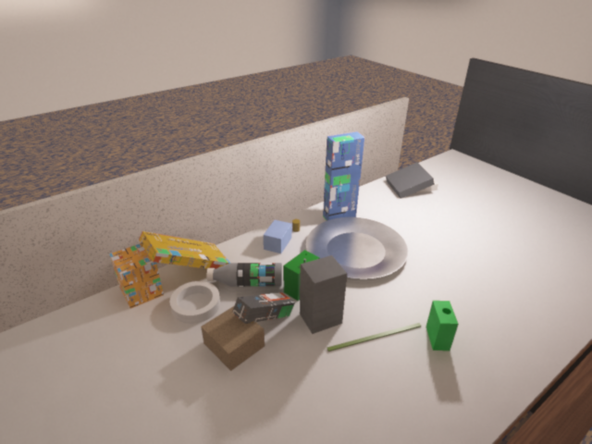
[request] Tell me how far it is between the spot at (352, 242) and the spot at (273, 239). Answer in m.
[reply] 0.21 m
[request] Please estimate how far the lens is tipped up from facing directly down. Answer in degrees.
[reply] 56°
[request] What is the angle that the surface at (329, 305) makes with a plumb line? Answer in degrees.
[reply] 0°
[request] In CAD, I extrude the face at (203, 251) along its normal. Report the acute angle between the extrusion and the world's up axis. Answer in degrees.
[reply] 33°
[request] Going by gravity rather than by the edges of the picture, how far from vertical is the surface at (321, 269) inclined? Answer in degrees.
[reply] 90°
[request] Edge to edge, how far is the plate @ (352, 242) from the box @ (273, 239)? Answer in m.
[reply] 0.04 m
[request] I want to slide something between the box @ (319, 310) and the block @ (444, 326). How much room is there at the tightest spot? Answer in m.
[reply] 0.17 m
